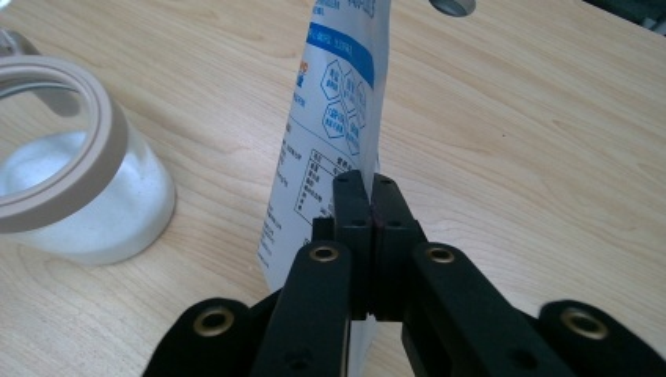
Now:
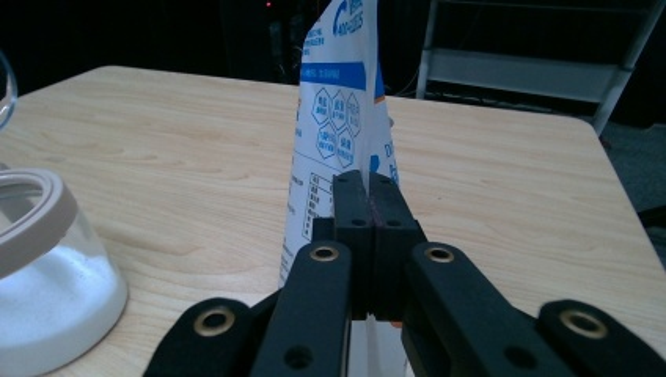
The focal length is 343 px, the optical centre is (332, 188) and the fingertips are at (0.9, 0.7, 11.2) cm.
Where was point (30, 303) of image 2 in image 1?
[95, 211]
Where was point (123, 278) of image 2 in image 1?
[169, 176]
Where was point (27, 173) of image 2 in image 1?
[66, 72]
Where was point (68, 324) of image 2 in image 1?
[130, 233]
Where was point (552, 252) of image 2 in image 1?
[594, 225]
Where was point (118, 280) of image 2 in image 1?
[168, 184]
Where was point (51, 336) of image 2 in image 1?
[116, 241]
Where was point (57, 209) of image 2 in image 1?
[107, 151]
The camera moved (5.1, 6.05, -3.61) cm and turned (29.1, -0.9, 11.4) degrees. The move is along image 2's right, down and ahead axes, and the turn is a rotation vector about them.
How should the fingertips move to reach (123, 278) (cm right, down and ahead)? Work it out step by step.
Match in image 1: (169, 176)
Lens distortion: small
Without the rotation = (169, 176) rotated by (-29.1, 0.9, -11.4) degrees = (172, 401)
Shift in y = 401 - 278 = 123 px
Pixels from centre = 401 - 188 = 213 px
Depth = (focal length × move down - pixels from centre × move ahead) / shift = (343 × 6.05 - 213 × (-3.61)) / 123 = (2075.15 - (-768.93)) / 123 = 2844.08 / 123 = 23.1 cm
Right of the camera ≈ -14.2 cm
Down from the camera ≈ 6.2 cm
Offset = (right, down, depth) - fingertips = (-14.2, 6.2, 23.1) - (0.9, 0.7, 11.2) = (-15.1, 5.5, 11.9) cm
Between the fingers? no
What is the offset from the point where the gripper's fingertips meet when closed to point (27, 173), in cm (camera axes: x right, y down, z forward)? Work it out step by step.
Match in image 1: (66, 72)
Lens distortion: small
Without the rotation = (66, 72) rotated by (-29.1, 0.9, -11.4) degrees = (75, 304)
Shift in y = 304 - 173 = 131 px
Pixels from centre = 304 - 188 = 116 px
Depth = (focal length × move down - pixels from centre × move ahead) / shift = (343 × 6.05 - 116 × (-3.61)) / 131 = (2075.15 - (-418.76)) / 131 = 2493.91 / 131 = 19.0 cm
Right of the camera ≈ -17.1 cm
Down from the camera ≈ -0.8 cm
Offset = (right, down, depth) - fingertips = (-17.1, -0.8, 19.0) - (0.9, 0.7, 11.2) = (-18.0, -1.5, 7.8) cm
Between the fingers? no
